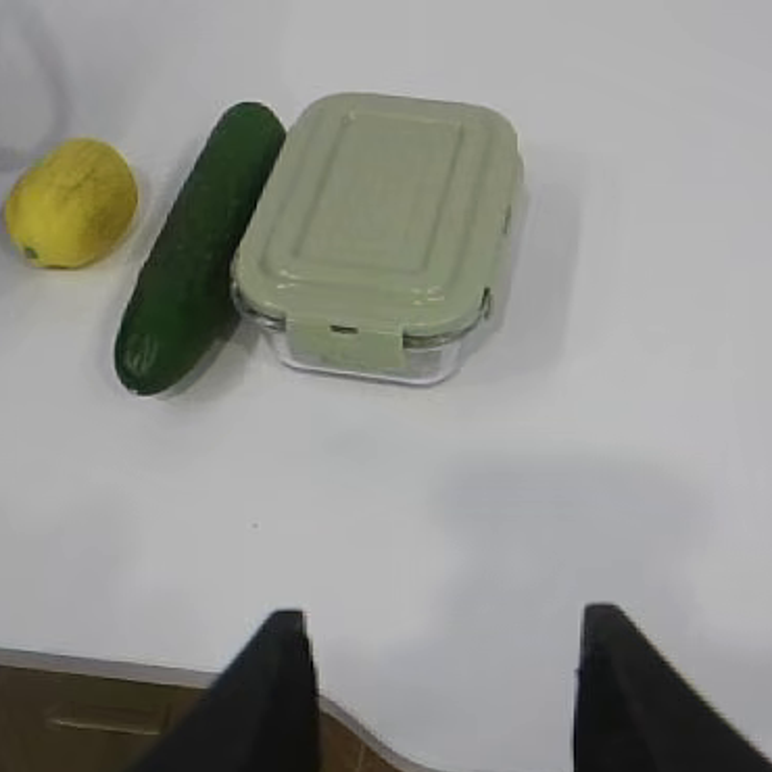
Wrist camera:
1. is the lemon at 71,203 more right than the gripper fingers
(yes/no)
No.
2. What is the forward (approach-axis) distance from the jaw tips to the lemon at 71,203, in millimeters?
About 374 millimeters.
